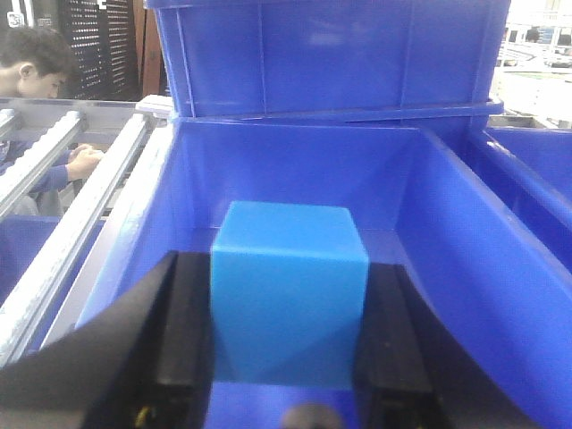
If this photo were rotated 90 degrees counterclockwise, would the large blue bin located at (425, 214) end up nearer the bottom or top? top
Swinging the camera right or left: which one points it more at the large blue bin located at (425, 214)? right
